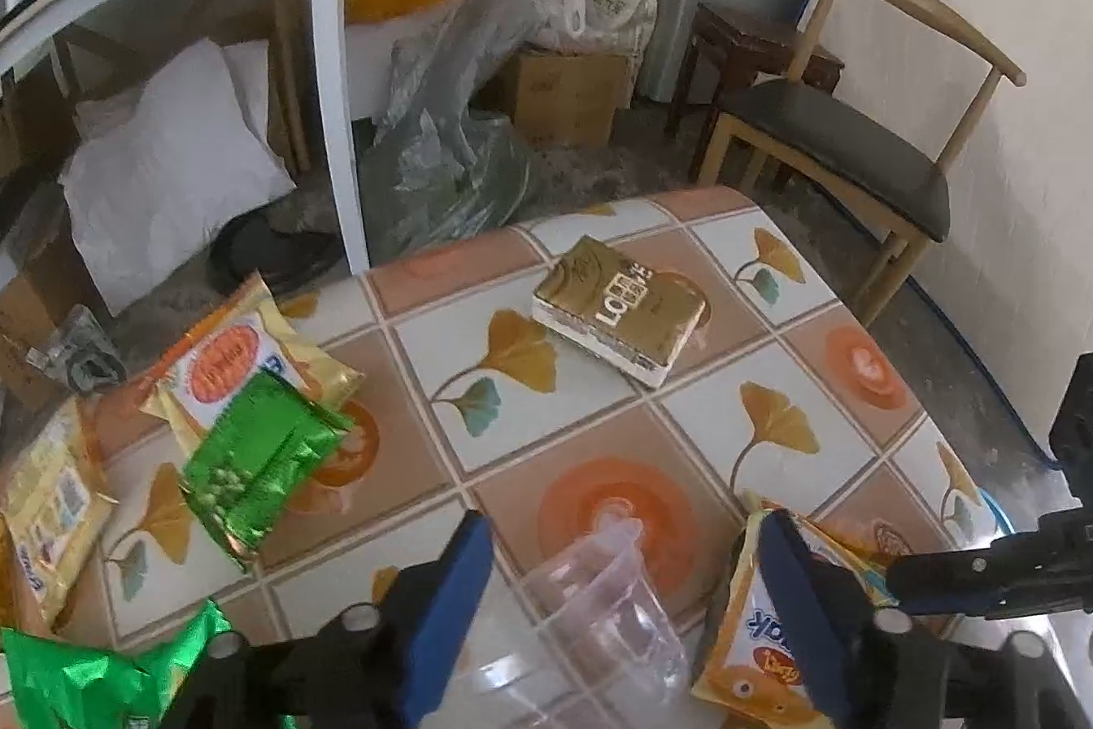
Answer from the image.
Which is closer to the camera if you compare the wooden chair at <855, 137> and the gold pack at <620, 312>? The gold pack.
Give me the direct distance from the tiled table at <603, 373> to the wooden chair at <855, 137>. Approximately 74.5 centimeters.
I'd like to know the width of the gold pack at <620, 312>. Approximately 7.5 centimeters.
